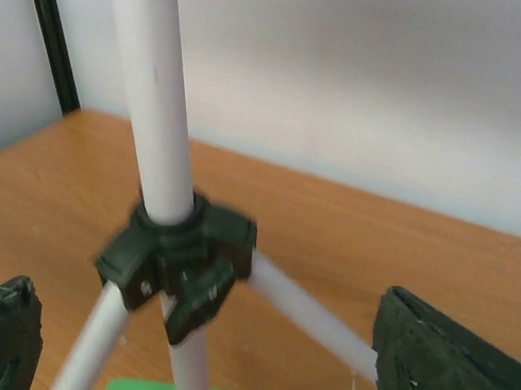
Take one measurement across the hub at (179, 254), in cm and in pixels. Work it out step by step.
True size ≈ 5.2 cm
Edges: (134, 310), (220, 205)
Size in pixels = √((220 − 134)² + (310 − 205)²) = 136 px
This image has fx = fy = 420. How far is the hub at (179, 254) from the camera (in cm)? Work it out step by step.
Distance = focal length × true size ÷ size in pixels = 420 × 5.2 ÷ 136 = 16.1 cm
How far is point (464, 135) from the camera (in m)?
0.461
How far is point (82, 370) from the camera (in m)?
0.151
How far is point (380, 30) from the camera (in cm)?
45.9
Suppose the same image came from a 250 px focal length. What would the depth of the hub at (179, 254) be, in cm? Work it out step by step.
Distance = focal length × true size ÷ size in pixels = 250 × 5.2 ÷ 136 = 9.6 cm
